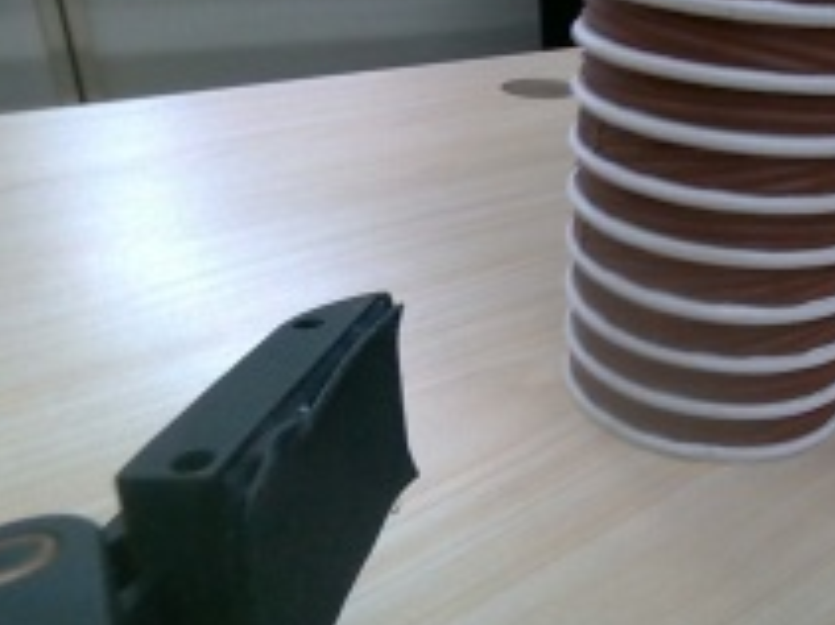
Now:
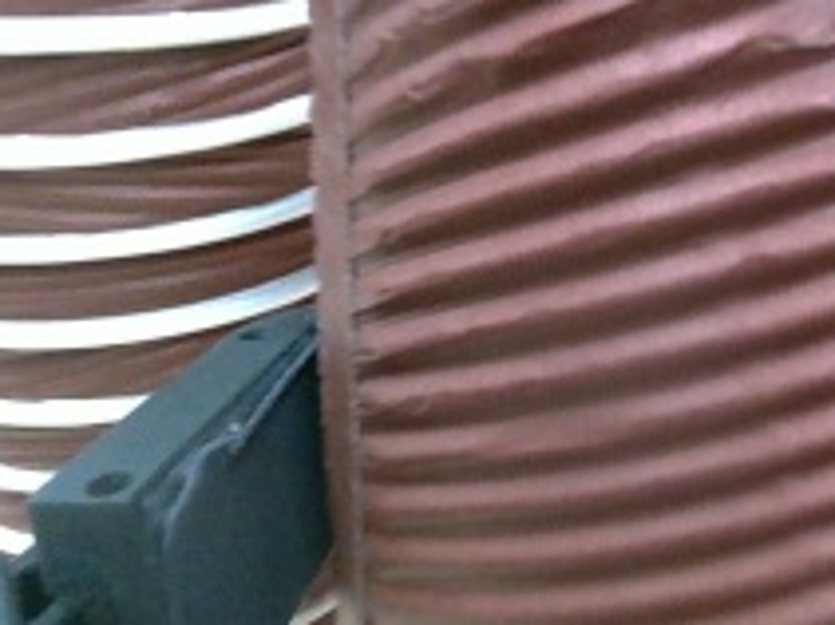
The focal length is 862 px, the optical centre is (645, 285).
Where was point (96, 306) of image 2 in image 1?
[767, 126]
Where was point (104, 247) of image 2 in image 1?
[789, 83]
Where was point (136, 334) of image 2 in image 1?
[785, 150]
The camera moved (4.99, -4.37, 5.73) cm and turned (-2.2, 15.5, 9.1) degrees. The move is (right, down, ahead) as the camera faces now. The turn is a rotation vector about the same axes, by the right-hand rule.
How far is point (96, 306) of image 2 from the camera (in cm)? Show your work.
Same point in image 1: (767, 126)
Lens distortion: small
With the camera's turn undone = (767, 126) rotated by (2.2, -15.5, -9.1) degrees = (504, 92)
Shift in x = 504 - 96 = 408 px
Pixels from centre = 504 - 645 = -141 px
Depth = (focal length × move right - pixels from centre × move ahead) / shift = (862 × 4.99 - (-141) × 5.73) / 408 = (4301.38 - (-807.93)) / 408 = 5109.31 / 408 = 12.5 cm
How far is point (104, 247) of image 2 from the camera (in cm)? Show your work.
Same point in image 1: (789, 83)
Lens distortion: small
With the camera's turn undone = (789, 83) rotated by (2.2, -15.5, -9.1) degrees = (519, 47)
Shift in x = 519 - 104 = 415 px
Pixels from centre = 519 - 645 = -126 px
Depth = (focal length × move right - pixels from centre × move ahead) / shift = (862 × 4.99 - (-126) × 5.73) / 415 = (4301.38 - (-721.98)) / 415 = 5023.36 / 415 = 12.1 cm
